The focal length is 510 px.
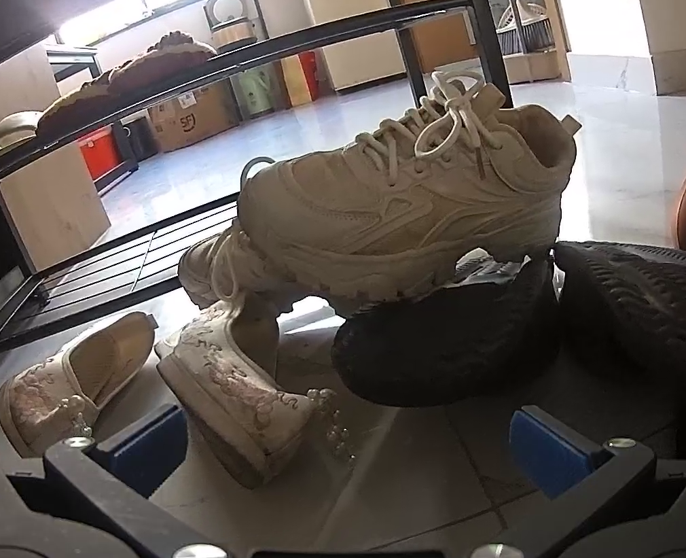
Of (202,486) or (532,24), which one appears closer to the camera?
(202,486)

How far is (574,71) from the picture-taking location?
1236 millimetres

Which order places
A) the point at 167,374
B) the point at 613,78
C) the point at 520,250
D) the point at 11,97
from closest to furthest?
the point at 167,374 < the point at 520,250 < the point at 11,97 < the point at 613,78

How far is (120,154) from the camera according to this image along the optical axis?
260.5cm

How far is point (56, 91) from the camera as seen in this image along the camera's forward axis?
3.629 ft

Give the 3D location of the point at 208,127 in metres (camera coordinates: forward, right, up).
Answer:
(2.755, -0.771, 0.869)

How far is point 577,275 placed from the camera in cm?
25.5

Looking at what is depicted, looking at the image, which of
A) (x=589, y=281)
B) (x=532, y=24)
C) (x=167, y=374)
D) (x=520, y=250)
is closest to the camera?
(x=589, y=281)

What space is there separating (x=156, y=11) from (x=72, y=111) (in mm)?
2920

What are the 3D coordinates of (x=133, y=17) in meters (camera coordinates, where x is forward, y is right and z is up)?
(2.717, -1.324, 1.660)

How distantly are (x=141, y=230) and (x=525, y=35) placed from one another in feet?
4.139

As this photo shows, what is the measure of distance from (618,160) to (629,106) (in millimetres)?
379

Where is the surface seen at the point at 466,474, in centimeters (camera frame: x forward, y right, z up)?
(26.6, 7.0, -11.0)

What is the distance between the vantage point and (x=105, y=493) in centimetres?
6.8

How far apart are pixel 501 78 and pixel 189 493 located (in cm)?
50.2

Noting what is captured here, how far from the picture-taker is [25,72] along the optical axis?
3.089 ft

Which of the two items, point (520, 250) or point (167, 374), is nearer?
point (167, 374)

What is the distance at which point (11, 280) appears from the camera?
30.97 inches

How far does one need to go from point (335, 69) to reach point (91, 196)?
1.800m

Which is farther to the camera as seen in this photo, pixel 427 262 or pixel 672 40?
pixel 672 40

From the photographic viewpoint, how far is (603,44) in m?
1.071

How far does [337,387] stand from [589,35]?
1223 mm

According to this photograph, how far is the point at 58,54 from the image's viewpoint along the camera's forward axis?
199.9 centimetres
